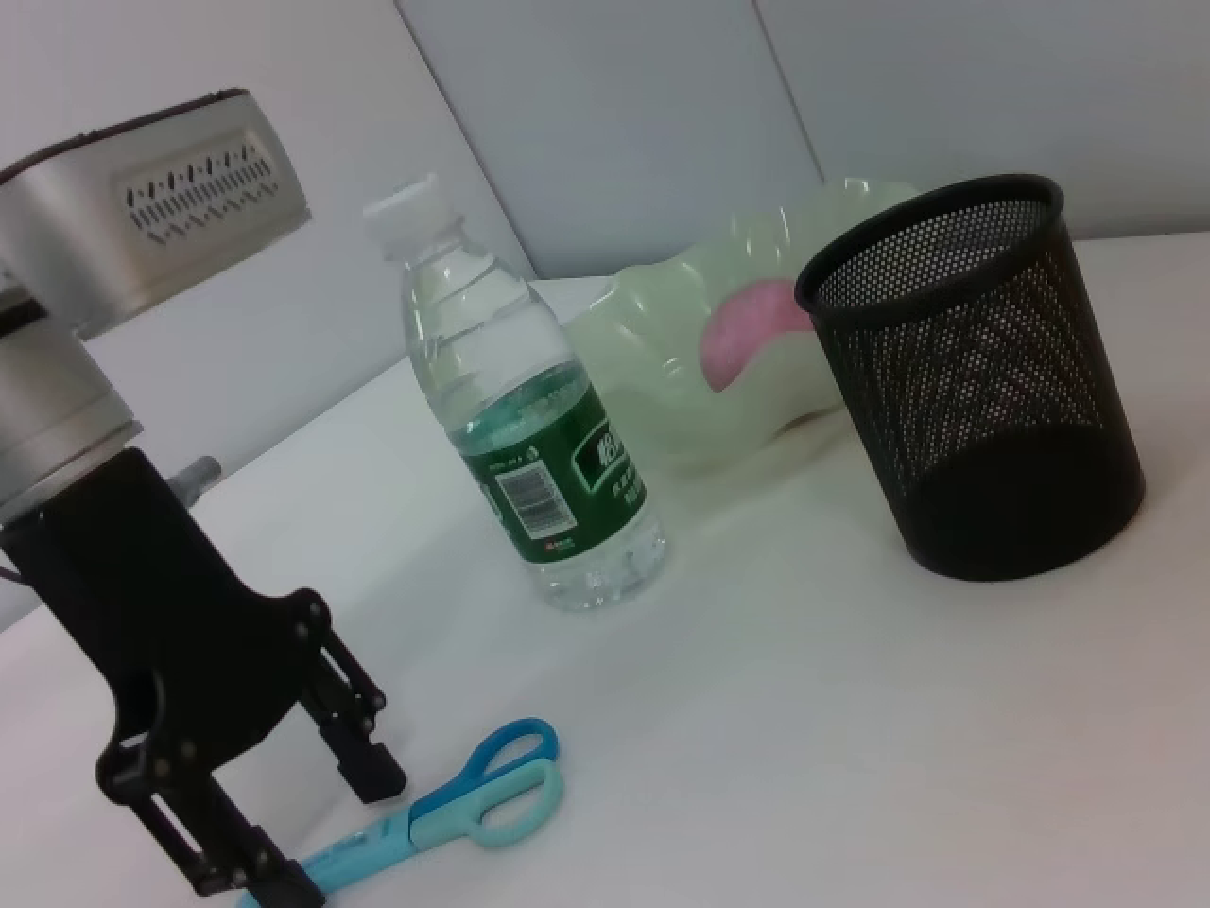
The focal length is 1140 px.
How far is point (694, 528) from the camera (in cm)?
48.7
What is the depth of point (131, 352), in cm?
86.0
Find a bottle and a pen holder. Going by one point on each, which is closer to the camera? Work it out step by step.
Bottle: at (511, 396), depth ~ 42.1 cm
Pen holder: at (951, 313), depth ~ 32.5 cm
Compare the depths: 32.5 < 42.1
Closer to the camera: pen holder
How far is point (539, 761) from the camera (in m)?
0.38
